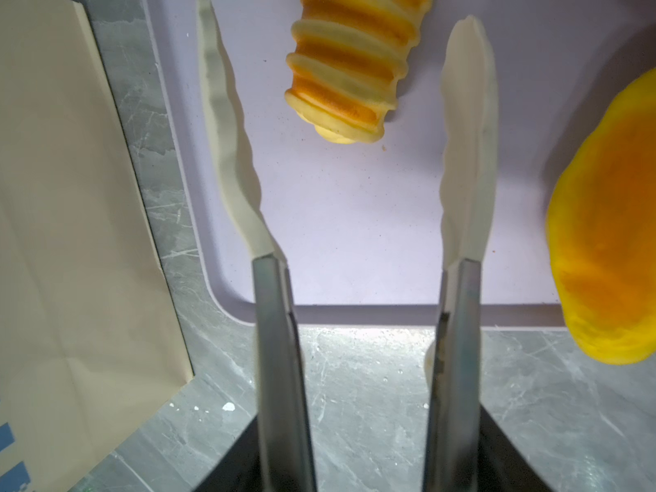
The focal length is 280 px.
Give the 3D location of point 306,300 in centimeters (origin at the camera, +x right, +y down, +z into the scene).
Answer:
(-1.4, 3.8, 21.2)

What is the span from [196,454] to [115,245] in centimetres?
20.7

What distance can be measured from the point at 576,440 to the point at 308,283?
0.706 ft

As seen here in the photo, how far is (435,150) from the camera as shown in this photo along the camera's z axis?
0.514 feet

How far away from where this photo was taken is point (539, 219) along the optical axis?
146 millimetres

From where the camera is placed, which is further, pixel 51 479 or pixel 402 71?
pixel 51 479

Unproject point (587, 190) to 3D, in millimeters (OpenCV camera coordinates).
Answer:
(123, -25, 113)

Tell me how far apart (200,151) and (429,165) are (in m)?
0.159

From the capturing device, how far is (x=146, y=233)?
242 mm

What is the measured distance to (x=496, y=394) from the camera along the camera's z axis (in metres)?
0.183

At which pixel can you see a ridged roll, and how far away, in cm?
[345, 72], 12.9 cm

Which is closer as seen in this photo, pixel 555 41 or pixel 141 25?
pixel 555 41

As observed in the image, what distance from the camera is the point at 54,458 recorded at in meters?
0.187

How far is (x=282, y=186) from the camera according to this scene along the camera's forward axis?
0.641 feet

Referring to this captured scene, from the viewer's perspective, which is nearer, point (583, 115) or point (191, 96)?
point (583, 115)

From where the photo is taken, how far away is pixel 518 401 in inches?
7.04

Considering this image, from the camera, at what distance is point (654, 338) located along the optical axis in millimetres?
95

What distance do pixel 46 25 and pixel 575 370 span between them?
0.395 meters
